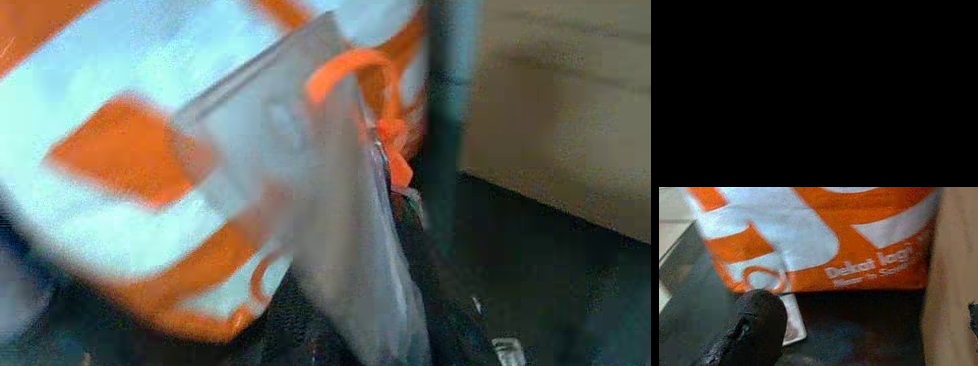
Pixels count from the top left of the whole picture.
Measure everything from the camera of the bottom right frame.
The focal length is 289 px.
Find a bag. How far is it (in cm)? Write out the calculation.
Pixel: (824, 209)
Edge pixels: (689, 204), (937, 204)
Apparent size = 937 - 689 = 248 px
Physical size ≈ 23.2 cm
Depth = focal length · physical size / apparent size = 289 · 23.2 / 248 = 27.0 cm
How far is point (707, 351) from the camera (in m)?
0.07
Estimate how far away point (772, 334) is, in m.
0.08
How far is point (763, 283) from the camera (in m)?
0.33
